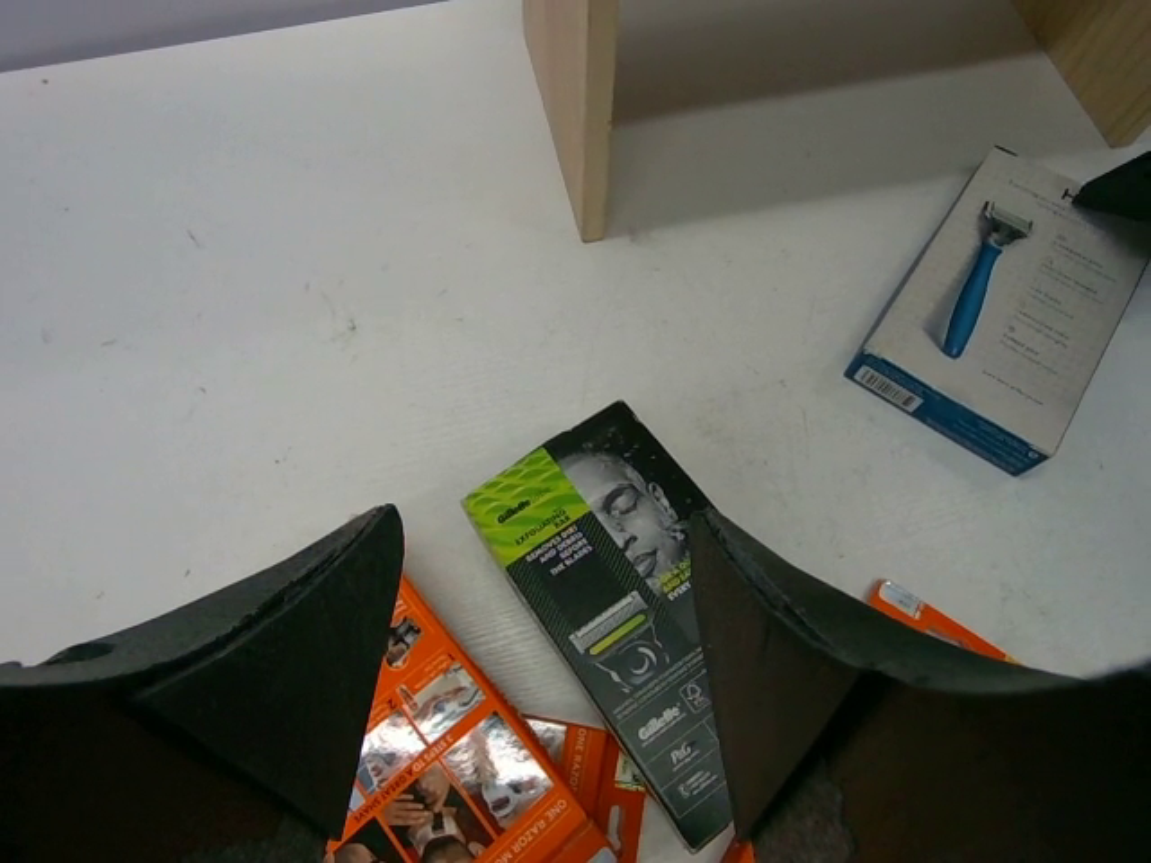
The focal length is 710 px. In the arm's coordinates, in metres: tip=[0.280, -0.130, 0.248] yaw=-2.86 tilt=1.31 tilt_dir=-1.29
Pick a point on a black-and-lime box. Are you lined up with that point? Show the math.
Black-and-lime box: pixel (608, 604)
Spot straight below the gripper: (560, 642)
Gap right in the image ≈ 0.021 m
Gap up in the image ≈ 0.017 m
Image right, in the arm's axes = (cos(yaw), sin(yaw)) = (cos(-2.86), sin(-2.86)) = (-0.961, -0.278)
Image up, in the arm's axes = (-sin(yaw), cos(yaw)) = (0.278, -0.961)
Move = gap right · image right + gap up · image up = 0.021 · (-0.961, -0.278) + 0.017 · (0.278, -0.961) = (-0.015, -0.022) m
Goal = tip + move = (0.280, -0.130) + (-0.015, -0.022) = (0.265, -0.152) m
Length of the move = √((-0.015)² + (-0.022)²) = 0.027 m
Lined up (within 0.02 m)? 0.027 ≥ 0.02, so no
